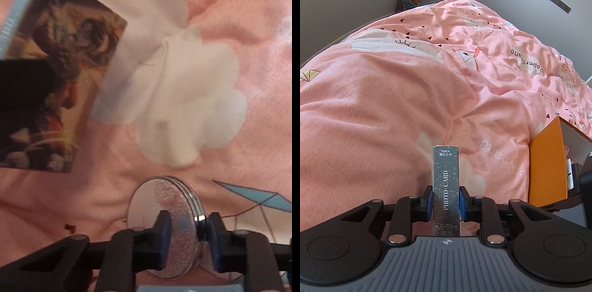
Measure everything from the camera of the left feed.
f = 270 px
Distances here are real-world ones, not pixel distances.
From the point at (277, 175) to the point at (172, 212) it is 6.6 centimeters.
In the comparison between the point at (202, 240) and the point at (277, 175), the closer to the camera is the point at (202, 240).
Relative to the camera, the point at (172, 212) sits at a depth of 13.7 centimeters.
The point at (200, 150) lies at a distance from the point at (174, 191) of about 4.2 centimeters.
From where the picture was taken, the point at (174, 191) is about 13.8 centimeters away.
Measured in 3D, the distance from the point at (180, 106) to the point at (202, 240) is 9.0 centimeters.
